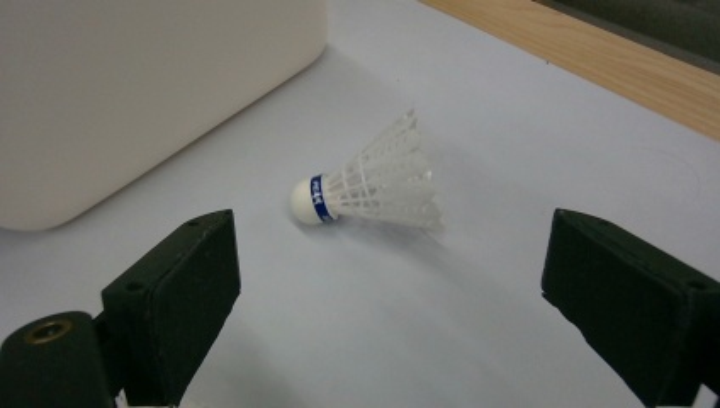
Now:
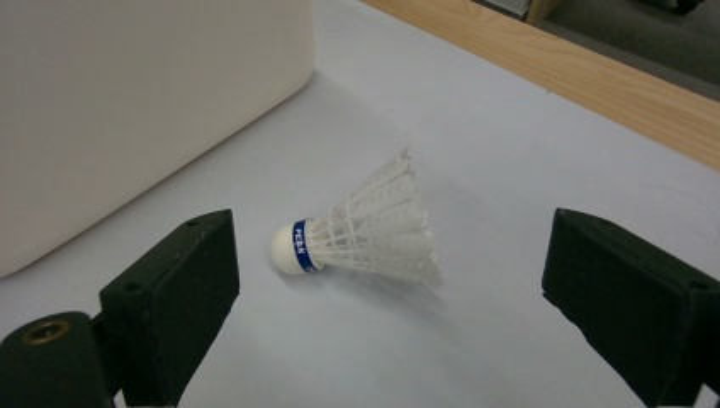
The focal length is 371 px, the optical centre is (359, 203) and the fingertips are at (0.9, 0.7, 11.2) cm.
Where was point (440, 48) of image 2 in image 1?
[446, 23]
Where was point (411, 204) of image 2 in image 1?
[417, 154]
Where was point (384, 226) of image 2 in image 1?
[393, 174]
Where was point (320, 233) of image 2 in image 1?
[335, 185]
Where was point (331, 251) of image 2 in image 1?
[345, 200]
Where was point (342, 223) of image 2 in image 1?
[354, 175]
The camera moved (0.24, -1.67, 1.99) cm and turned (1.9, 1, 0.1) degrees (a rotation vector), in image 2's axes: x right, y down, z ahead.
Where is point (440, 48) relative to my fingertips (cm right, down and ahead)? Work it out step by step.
In image 1: (446, 23)
Lens distortion: small
Without the rotation = (446, 23) rotated by (-1.9, -1, -0.1) degrees = (438, 38)
Disparity in y = 38 − 48 = -10 px
Pixels from centre = 38 − 203 = -165 px
Depth = (focal length × move down − pixels from centre × move ahead) ÷ disparity = (371 × (-1.67) − (-165) × 1.99) ÷ (-10) = (-619.57 − (-328.35)) ÷ (-10) = -291.22 ÷ (-10) = 29.1 cm
Right of the camera = (x − centre x) × depth ÷ focal length = (440 − 359) × 29.1 ÷ 371 = 6.4 cm
Down from the camera = (y − centre y) × depth ÷ focal length = (48 − 203) × 29.1 ÷ 371 = -12.2 cm
Offset = (right, down, depth) − fingertips = (6.4, -12.2, 29.1) − (0.9, 0.7, 11.2) = (5.5, -12.9, 17.9) cm
Between the fingers? no
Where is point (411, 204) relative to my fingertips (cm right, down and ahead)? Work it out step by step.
In image 1: (417, 154)
Lens distortion: small
Without the rotation = (417, 154) rotated by (-1.9, -1, -0.1) degrees = (410, 166)
Disparity in y = 166 − 204 = -38 px
Pixels from centre = 166 − 203 = -37 px
Depth = (focal length × move down − pixels from centre × move ahead) ÷ disparity = (371 × (-1.67) − (-37) × 1.99) ÷ (-38) = (-619.57 − (-73.63)) ÷ (-38) = -545.94 ÷ (-38) = 14.4 cm
Right of the camera = (x − centre x) × depth ÷ focal length = (411 − 359) × 14.4 ÷ 371 = 2.0 cm
Down from the camera = (y − centre y) × depth ÷ focal length = (204 − 203) × 14.4 ÷ 371 = 0.0 cm
Offset = (right, down, depth) − fingertips = (2.0, 0.0, 14.4) − (0.9, 0.7, 11.2) = (1.1, -0.7, 3.2) cm
Between the fingers? no
